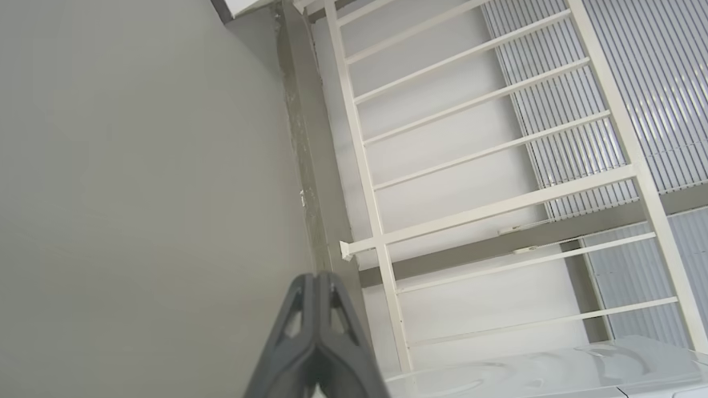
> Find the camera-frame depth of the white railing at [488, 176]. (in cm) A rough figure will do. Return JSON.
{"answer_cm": 121}
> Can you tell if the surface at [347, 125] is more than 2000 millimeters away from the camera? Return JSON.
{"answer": false}
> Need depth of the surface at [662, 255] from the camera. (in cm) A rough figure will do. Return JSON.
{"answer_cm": 99}
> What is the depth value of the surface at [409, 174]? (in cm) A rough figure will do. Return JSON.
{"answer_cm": 125}
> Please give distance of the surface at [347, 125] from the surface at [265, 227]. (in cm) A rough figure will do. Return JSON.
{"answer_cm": 48}
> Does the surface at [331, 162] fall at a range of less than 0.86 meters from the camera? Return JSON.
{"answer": false}
